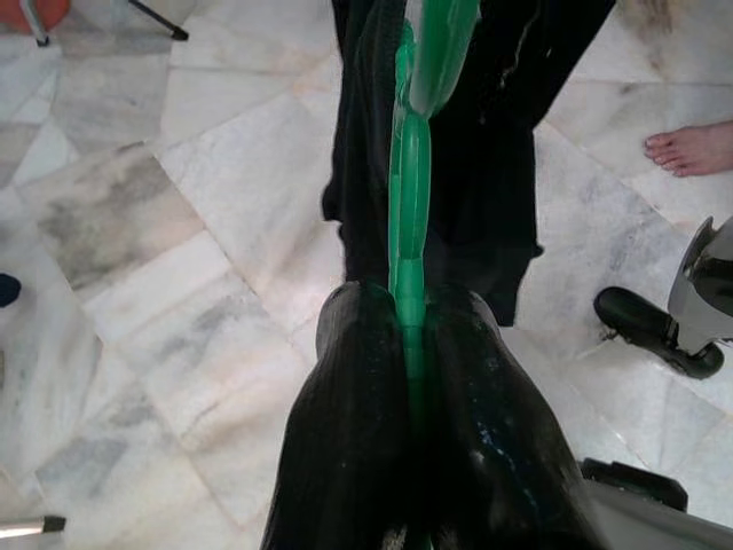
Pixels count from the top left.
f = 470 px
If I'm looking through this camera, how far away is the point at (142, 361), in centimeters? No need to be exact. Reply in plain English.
The photo places the point at (142, 361) at a depth of 83cm.
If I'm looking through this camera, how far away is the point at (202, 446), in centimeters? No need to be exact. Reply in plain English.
The photo places the point at (202, 446) at a depth of 78cm.
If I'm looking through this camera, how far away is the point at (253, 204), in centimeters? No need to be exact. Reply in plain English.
The photo places the point at (253, 204) at a depth of 88cm.
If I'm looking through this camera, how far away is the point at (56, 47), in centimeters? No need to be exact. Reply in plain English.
The photo places the point at (56, 47) at a depth of 107cm.
